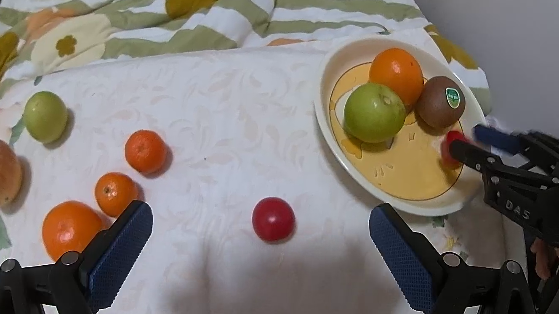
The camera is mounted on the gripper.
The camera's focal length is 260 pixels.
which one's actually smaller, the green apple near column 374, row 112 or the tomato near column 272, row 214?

the tomato

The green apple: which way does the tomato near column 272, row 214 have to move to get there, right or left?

right

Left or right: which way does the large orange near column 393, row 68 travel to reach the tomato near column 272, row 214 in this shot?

left

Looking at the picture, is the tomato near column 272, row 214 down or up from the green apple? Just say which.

down

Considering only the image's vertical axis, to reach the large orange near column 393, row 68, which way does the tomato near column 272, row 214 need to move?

up

